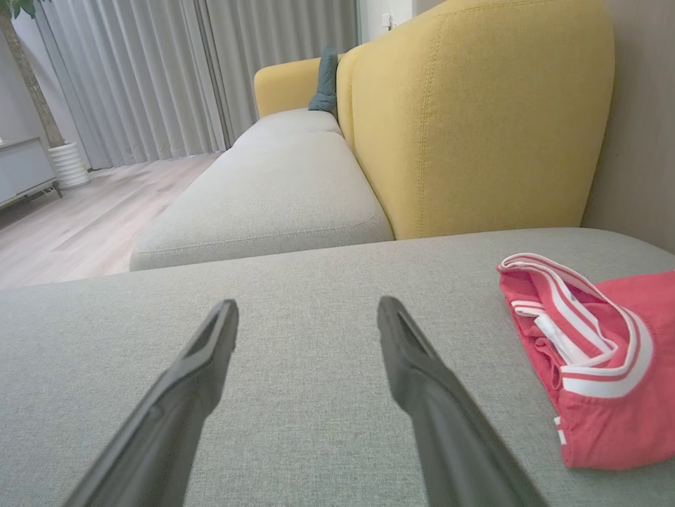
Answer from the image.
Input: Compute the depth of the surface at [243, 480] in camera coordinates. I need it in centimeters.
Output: 21.1 cm
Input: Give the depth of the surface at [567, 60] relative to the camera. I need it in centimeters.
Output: 52.6 cm
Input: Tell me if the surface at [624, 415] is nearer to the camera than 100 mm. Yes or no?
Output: no
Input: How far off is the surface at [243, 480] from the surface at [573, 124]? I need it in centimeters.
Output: 64.3 cm
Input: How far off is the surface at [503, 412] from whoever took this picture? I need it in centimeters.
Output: 24.3 cm
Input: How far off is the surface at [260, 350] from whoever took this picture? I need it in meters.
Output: 0.309 m
